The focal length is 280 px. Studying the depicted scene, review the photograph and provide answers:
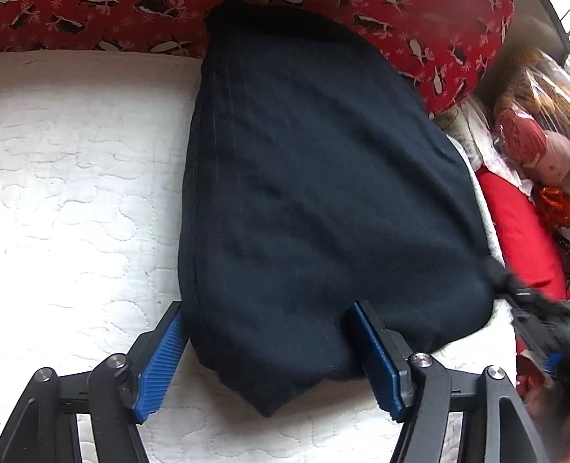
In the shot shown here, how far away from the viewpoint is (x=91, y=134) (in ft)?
0.492

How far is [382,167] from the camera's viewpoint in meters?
0.157

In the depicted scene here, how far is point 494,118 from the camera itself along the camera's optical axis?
0.504m

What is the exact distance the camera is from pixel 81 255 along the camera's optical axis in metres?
0.118

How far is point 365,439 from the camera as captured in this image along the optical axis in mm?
135

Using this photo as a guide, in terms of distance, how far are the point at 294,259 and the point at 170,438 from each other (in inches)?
4.35

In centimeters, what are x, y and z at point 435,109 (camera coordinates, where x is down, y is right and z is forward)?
(-20.9, 26.1, 39.3)

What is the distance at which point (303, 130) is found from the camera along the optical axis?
147 millimetres

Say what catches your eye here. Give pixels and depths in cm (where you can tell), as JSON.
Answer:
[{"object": "wrapped doll", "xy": [548, 154]}, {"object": "red cushion", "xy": [521, 231]}, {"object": "dark navy garment", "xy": [319, 189], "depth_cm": 13.3}, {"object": "white quilted mattress", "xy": [36, 207], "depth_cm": 11.4}]

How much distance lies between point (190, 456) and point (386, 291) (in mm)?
133

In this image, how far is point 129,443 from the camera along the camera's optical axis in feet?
0.140

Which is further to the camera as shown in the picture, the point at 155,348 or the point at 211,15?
the point at 211,15

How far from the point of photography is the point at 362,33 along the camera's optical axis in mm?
278

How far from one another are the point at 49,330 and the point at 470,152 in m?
0.655

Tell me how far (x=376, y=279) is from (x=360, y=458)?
0.121 meters

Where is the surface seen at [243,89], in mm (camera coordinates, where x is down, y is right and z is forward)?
(-86, -24, 151)

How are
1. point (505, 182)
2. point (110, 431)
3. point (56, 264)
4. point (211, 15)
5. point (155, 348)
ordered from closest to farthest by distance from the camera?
point (110, 431) < point (155, 348) < point (56, 264) < point (211, 15) < point (505, 182)

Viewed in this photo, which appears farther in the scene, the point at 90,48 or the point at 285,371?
the point at 90,48
